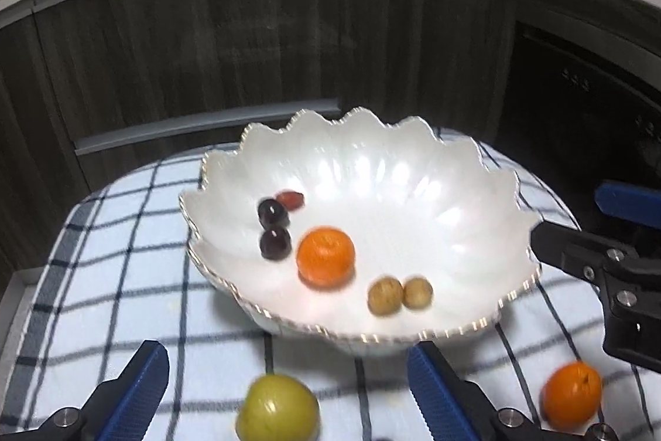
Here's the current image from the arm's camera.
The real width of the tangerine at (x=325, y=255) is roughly 4 centimetres.
